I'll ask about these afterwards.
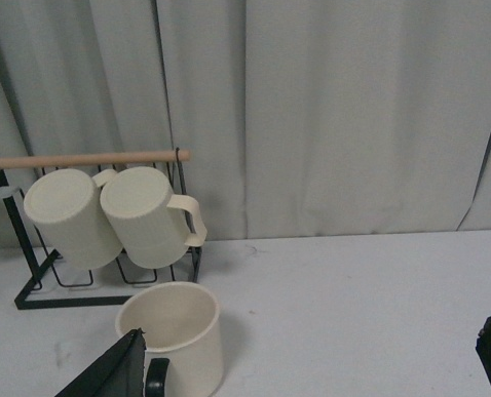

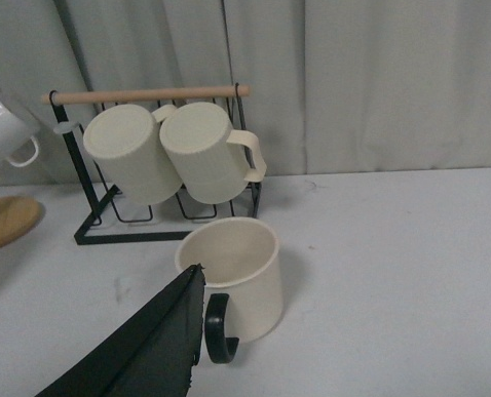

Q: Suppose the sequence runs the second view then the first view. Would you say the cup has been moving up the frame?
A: no
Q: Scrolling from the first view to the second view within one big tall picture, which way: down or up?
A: down
